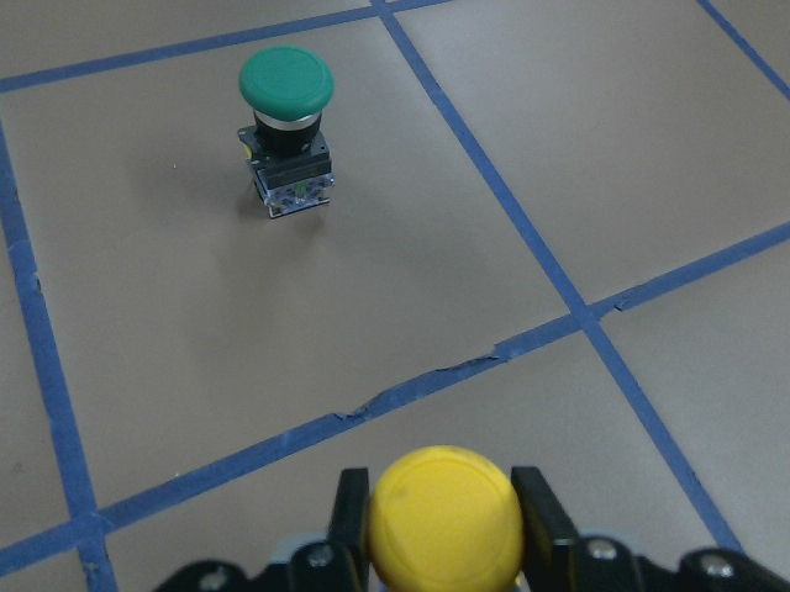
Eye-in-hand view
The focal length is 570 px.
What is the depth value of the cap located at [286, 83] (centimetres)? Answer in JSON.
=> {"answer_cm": 23.3}
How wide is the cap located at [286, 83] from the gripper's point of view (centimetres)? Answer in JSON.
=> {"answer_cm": 3.7}
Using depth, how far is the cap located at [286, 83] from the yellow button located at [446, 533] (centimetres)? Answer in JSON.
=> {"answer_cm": 18.3}
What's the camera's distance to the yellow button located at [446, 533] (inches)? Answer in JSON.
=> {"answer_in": 5.2}
